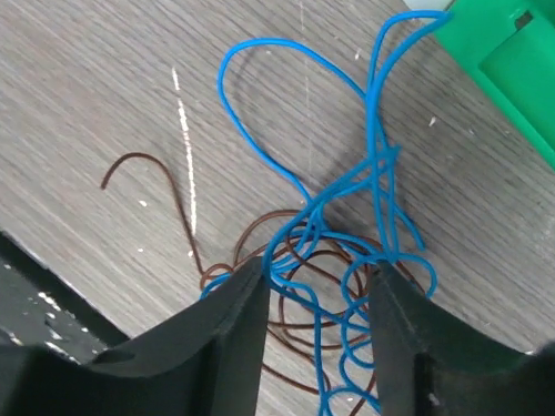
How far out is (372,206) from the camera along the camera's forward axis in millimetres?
178

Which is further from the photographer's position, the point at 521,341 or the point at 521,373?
the point at 521,341

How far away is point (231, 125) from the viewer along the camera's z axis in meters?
0.19

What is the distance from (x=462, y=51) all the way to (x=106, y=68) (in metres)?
0.14

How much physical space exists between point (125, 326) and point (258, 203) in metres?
0.10

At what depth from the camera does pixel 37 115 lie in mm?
225

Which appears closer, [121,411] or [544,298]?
[121,411]

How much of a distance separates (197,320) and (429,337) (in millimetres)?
44

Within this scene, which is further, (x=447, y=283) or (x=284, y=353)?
(x=284, y=353)

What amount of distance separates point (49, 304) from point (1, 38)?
13.0 cm

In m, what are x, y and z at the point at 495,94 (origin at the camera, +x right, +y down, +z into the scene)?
(0.058, -0.030, 0.122)

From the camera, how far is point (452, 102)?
15.7cm

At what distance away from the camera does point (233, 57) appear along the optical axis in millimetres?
182

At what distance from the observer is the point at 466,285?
0.569ft

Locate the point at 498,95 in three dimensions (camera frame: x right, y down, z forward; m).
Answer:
(0.058, -0.030, 0.121)

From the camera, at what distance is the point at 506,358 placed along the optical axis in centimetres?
6.8

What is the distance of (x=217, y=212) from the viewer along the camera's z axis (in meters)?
0.20

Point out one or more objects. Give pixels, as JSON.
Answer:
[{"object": "brown wire", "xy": [185, 221]}, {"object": "single blue strand", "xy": [377, 140]}]
